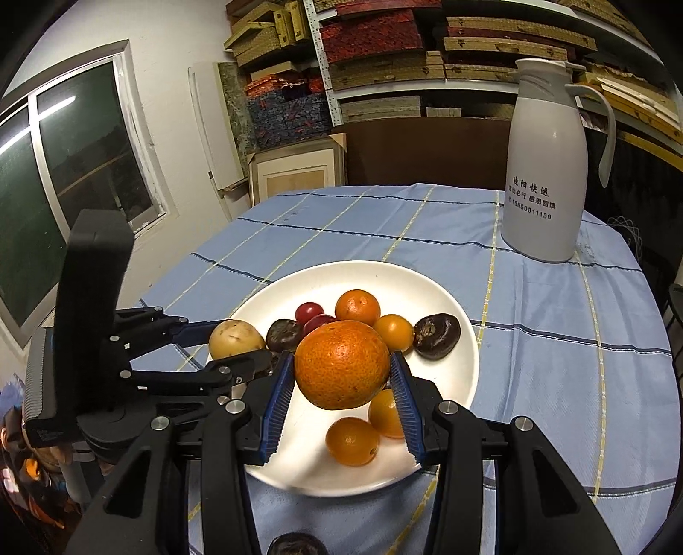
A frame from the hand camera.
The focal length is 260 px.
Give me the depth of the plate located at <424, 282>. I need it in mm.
Its depth is about 272 mm.
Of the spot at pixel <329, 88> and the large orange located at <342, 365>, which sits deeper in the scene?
I'd go with the spot at pixel <329, 88>.
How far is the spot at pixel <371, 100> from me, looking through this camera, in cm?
Around 99 cm.
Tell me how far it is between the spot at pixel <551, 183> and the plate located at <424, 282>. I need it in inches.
It's about 9 in.
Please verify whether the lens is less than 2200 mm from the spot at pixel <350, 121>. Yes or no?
yes
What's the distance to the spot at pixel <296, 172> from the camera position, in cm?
Looks like 128 cm.
